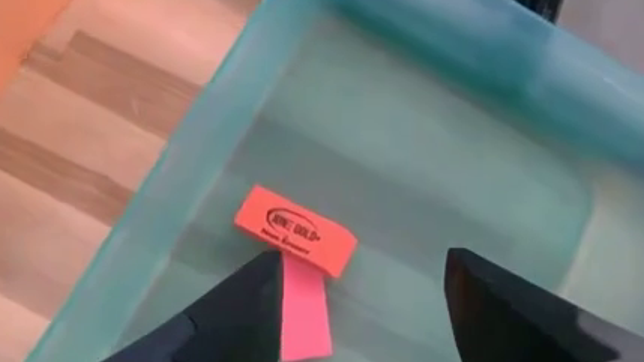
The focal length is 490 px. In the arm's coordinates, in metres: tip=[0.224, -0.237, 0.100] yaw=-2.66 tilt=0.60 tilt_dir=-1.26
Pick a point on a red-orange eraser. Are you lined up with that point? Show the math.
Red-orange eraser: at (306, 236)
Going straight down, the gripper lands at: (320, 282)
Error right in the image ~ -0.006 m
Error up in the image ~ 0.018 m
Image right, in the arm's axes = (cos(yaw), sin(yaw)) = (cos(-2.66), sin(-2.66)) = (-0.886, -0.463)
Image up, in the arm's axes = (-sin(yaw), cos(yaw)) = (0.463, -0.886)
Move = error right * image right + error up * image up = -0.006 * (-0.886, -0.463) + 0.018 * (0.463, -0.886) = (0.014, -0.013) m
Target = tip + move = (0.224, -0.237) + (0.014, -0.013) = (0.238, -0.250) m
Length of the move = sqrt(0.014**2 + (-0.013)**2) = 0.019 m
Lined up (within 0.02 m)? 0.019 < 0.02, so yes
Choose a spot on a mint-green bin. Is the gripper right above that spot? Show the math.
Mint-green bin: at (403, 102)
Going straight down, the gripper lands at: (320, 282)
Error right in the image ~ 0.040 m
Error up in the image ~ 0.085 m
Image right, in the arm's axes = (cos(yaw), sin(yaw)) = (cos(-2.66), sin(-2.66)) = (-0.886, -0.463)
Image up, in the arm's axes = (-sin(yaw), cos(yaw)) = (0.463, -0.886)
Move = error right * image right + error up * image up = 0.040 * (-0.886, -0.463) + 0.085 * (0.463, -0.886) = (0.004, -0.094) m
Target = tip + move = (0.224, -0.237) + (0.004, -0.094) = (0.228, -0.331) m
Length of the move = sqrt(0.004**2 + (-0.094)**2) = 0.094 m
Lined up (within 0.02 m)? 0.094 >= 0.02, so no
